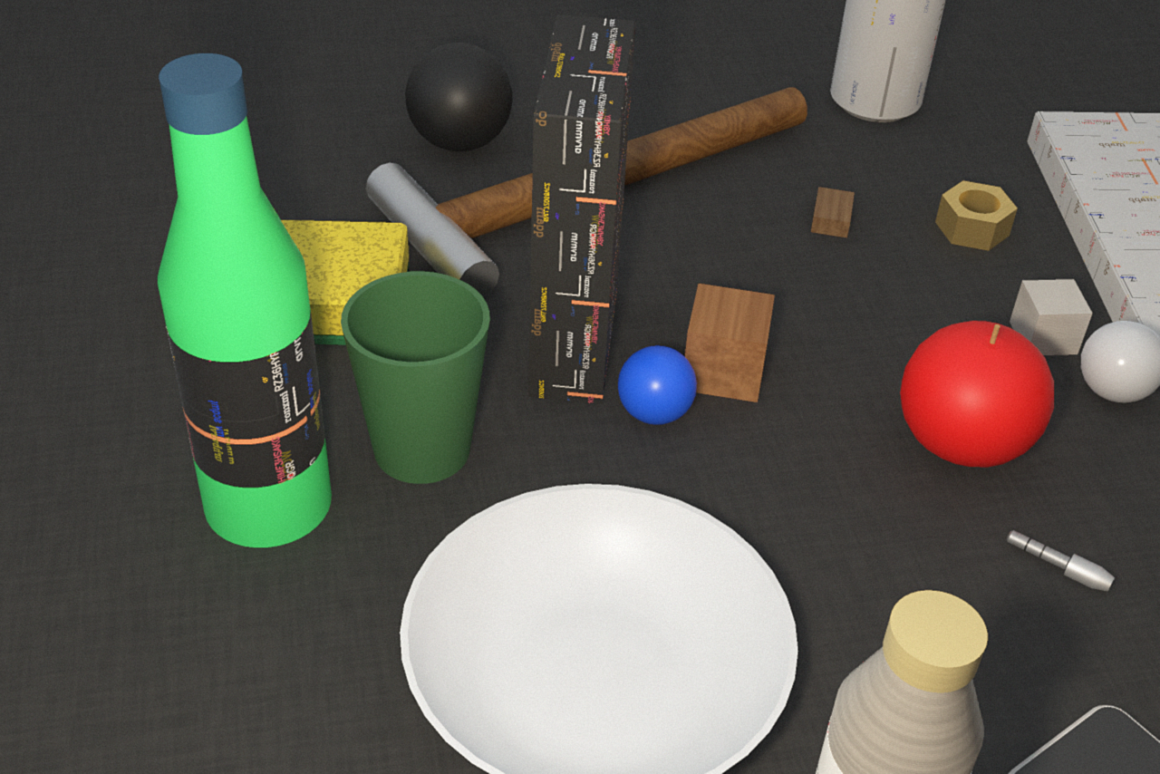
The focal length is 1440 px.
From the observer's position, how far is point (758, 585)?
0.624 metres

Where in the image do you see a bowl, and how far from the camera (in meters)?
(598, 636), 0.633 meters

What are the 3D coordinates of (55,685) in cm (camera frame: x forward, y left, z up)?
(60.8, 22.1, -12.6)

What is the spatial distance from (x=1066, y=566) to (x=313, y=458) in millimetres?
351

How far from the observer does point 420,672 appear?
0.584 m

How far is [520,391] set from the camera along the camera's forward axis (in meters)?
0.753

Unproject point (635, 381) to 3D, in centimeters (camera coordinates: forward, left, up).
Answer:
(71.5, -2.8, 0.3)

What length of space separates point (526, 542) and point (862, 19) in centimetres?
45.1

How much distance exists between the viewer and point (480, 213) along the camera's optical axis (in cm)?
83.3

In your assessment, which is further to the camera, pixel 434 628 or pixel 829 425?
pixel 829 425

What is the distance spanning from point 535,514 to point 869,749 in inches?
8.88

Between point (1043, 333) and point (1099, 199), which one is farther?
point (1099, 199)

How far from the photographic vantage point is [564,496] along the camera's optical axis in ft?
2.146

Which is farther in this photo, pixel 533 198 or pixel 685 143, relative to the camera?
pixel 685 143

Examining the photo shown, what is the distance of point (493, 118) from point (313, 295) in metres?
0.192

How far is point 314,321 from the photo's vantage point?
0.763 metres

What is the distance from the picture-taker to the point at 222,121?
1.752ft

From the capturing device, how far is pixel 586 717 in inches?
23.70

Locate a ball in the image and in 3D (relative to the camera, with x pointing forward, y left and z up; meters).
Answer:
(1122, 362), at (0.737, -0.277, 0.013)
